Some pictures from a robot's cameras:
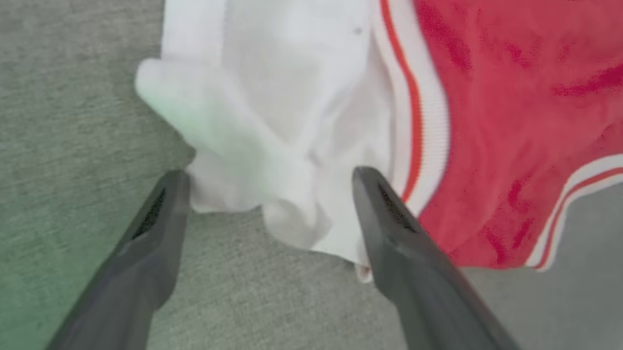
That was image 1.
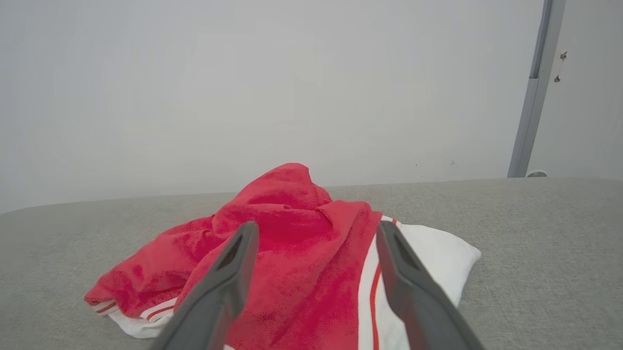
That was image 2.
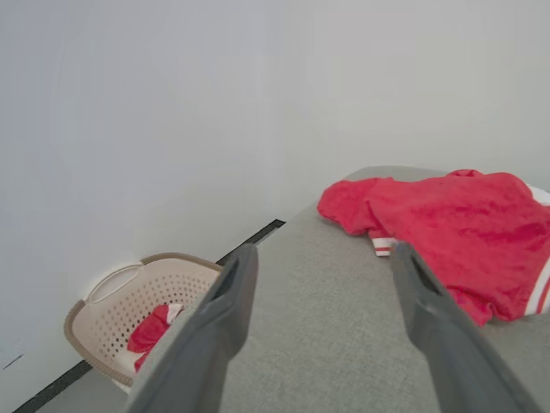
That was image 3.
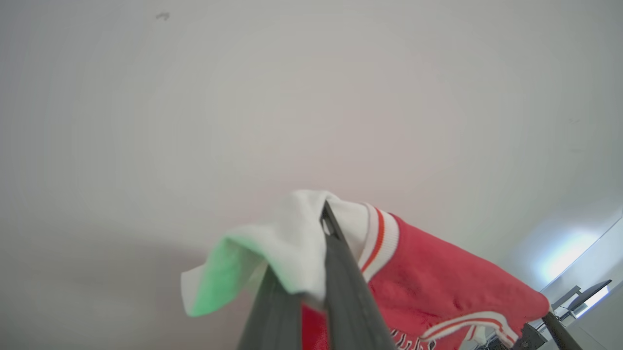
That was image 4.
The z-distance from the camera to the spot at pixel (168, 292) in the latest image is 0.254 m.
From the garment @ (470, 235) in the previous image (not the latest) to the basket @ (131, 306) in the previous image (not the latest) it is 0.699 m.
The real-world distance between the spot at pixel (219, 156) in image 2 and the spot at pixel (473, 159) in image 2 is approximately 0.477 m.
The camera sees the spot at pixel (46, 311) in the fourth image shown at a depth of 0.228 m.
